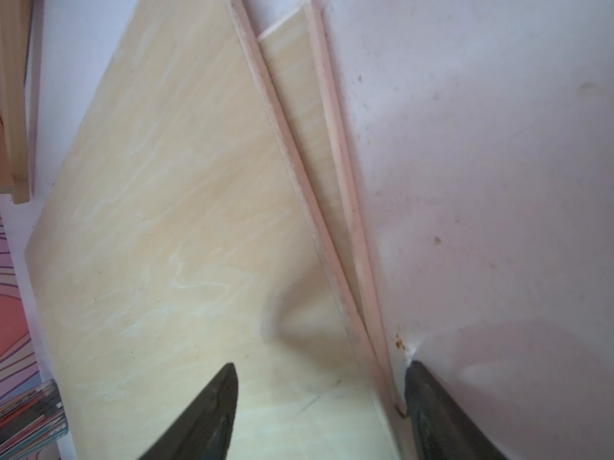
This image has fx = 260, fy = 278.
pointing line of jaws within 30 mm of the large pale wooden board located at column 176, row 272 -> no
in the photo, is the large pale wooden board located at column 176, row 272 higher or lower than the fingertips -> higher
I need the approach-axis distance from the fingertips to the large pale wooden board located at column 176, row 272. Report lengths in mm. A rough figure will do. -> 55 mm
